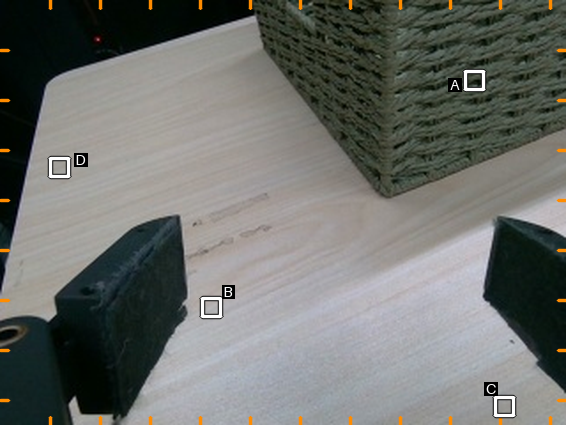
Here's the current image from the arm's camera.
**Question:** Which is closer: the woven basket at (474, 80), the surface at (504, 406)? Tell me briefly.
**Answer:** The surface at (504, 406) is closer to the camera.

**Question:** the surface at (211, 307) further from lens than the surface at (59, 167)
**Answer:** no

